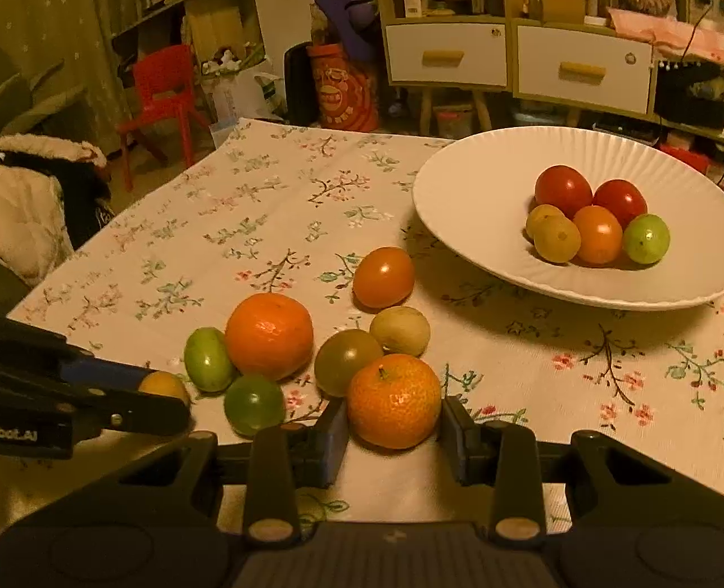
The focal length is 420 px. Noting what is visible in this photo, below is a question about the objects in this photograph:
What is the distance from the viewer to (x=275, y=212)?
32.0 centimetres

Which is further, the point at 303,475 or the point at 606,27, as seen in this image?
the point at 606,27

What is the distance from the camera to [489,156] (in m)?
0.28

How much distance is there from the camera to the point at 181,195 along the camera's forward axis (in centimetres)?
39.6

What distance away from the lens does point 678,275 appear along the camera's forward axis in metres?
0.17

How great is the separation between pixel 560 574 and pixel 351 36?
55.87 inches

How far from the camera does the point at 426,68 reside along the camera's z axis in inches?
42.34

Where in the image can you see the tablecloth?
(285,182)

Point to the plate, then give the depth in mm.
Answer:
(453, 194), 246 mm

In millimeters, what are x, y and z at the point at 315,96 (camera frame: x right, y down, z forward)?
(-179, -720, 1407)

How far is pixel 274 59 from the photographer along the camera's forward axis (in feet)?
5.23

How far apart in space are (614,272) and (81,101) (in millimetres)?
2271

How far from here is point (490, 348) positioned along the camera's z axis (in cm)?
18.5

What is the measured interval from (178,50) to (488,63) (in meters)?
1.20

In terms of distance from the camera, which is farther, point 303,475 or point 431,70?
point 431,70

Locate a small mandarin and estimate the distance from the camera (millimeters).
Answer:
(394,399), 136 millimeters

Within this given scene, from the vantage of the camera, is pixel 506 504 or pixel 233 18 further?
pixel 233 18

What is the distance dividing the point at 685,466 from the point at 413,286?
0.544 feet

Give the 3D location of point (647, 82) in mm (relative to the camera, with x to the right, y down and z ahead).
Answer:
(690, -537, 758)

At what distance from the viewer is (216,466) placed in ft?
0.27

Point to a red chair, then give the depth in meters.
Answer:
[164, 98], 1.442 meters
